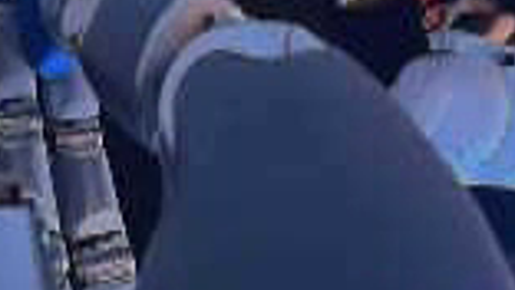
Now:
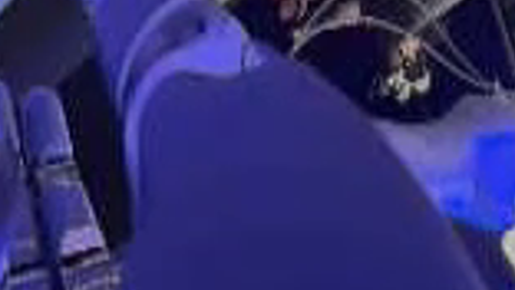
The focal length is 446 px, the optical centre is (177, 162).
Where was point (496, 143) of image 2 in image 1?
out of view
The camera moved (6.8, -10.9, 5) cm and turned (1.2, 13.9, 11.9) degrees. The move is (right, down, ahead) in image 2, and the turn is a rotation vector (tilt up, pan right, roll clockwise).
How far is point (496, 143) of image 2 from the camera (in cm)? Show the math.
Match in image 1: out of view, so can't triangulate
Depth ≈ 40.7 cm
